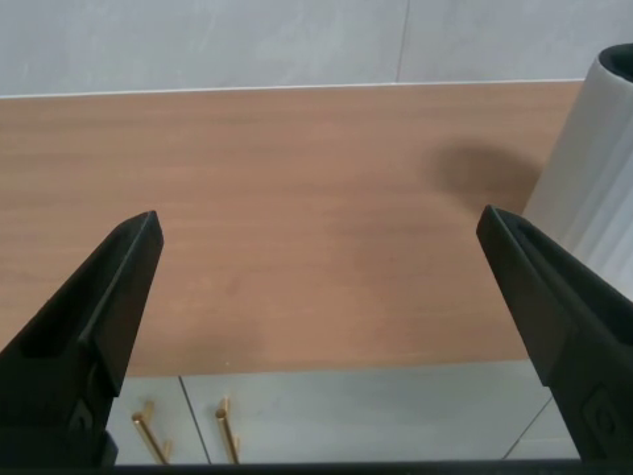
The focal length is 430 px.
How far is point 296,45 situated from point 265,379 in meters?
0.608

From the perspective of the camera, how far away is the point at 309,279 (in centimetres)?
44.2

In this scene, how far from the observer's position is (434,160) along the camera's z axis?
2.051ft

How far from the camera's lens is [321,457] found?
517 millimetres

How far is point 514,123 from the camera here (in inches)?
28.37

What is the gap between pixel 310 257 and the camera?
46.5 centimetres

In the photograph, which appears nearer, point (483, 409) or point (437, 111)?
point (483, 409)

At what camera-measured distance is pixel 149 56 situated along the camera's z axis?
73.8cm

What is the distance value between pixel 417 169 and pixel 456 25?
0.341 meters

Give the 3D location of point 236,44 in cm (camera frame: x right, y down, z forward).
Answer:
(-14.1, -34.0, 74.5)

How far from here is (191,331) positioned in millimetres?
385

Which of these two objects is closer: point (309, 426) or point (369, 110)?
point (309, 426)

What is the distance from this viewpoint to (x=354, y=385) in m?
0.390

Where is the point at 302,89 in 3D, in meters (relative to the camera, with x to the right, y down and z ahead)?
(-0.027, -0.279, 0.804)

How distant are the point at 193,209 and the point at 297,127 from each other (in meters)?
0.252

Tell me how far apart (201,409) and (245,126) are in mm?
451

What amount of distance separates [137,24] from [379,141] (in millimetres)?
453

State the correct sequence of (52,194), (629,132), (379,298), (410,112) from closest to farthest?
(629,132)
(379,298)
(52,194)
(410,112)

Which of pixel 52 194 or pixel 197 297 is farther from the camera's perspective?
pixel 52 194

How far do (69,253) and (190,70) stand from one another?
1.473ft

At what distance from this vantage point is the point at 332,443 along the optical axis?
50.7cm

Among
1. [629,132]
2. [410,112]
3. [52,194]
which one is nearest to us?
[629,132]

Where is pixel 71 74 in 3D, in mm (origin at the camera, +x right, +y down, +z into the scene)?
(-443, -295, 743)
